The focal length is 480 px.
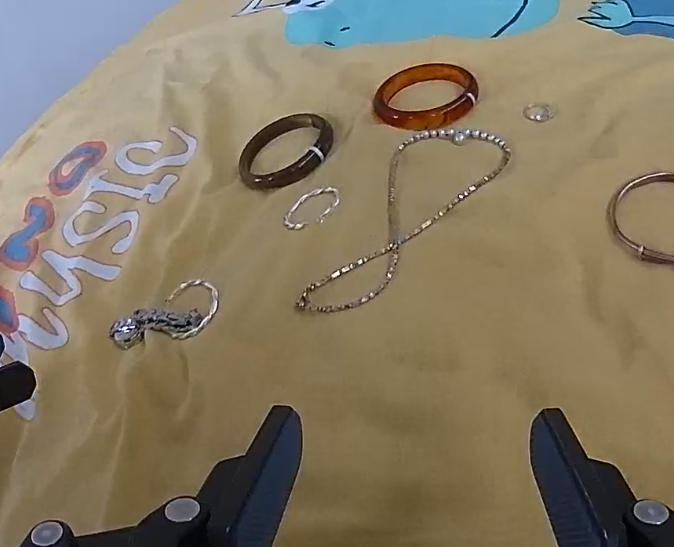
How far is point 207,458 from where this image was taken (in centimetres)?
20.7

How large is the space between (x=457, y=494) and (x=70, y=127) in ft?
2.197

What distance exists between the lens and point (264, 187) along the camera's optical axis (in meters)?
0.335

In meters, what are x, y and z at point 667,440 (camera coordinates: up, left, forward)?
(-0.064, -0.124, 0.144)

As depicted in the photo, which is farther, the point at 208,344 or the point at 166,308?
the point at 166,308

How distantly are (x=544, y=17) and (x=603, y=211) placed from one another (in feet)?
0.835

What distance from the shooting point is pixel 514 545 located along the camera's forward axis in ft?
0.472

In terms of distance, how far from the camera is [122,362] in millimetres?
266

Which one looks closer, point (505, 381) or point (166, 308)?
point (505, 381)

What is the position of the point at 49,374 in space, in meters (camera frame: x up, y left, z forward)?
(-0.062, 0.193, 0.274)

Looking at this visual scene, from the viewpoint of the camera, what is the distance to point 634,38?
1.017 ft

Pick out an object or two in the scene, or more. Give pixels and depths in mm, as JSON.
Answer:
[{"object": "bed", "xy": [406, 386], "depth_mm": 201}]

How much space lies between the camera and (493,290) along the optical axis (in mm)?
219

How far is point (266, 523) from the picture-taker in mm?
82

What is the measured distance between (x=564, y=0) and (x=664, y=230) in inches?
12.39

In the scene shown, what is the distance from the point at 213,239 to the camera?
1.023 feet

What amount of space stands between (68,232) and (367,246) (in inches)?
11.16
